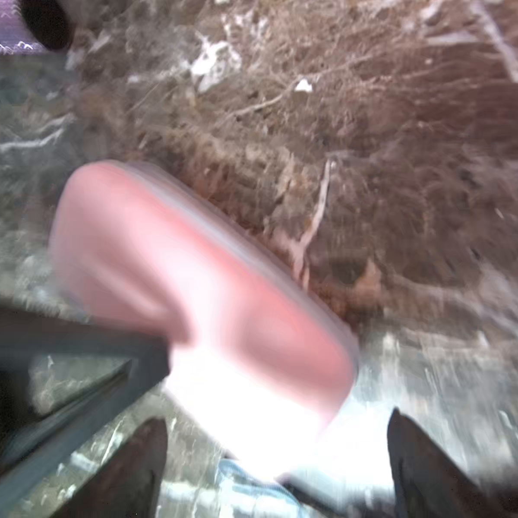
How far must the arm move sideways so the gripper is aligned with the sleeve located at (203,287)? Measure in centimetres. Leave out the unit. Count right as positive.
-3.2

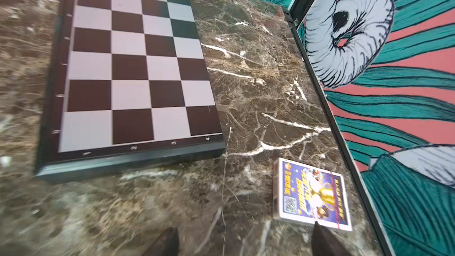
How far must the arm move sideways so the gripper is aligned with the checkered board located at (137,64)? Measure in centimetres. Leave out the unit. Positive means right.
-10.7

